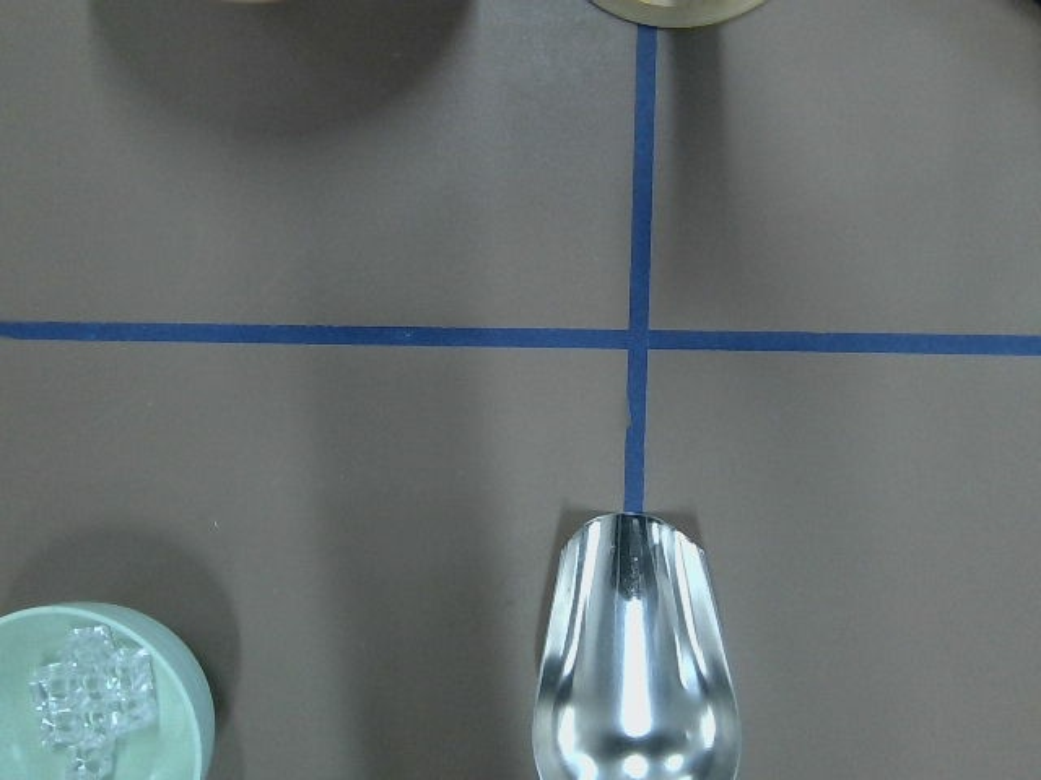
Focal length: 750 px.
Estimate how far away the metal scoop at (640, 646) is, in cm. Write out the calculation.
Physical size ≈ 8.6 cm
Edges: (545, 646), (723, 646)
Apparent size = 723 − 545 = 178 px
Distance from the camera = focal length × physical size / apparent size = 750 × 8.6 / 178 = 36.2 cm
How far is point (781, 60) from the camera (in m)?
0.374
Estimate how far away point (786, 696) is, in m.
0.382
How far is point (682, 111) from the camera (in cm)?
37.7
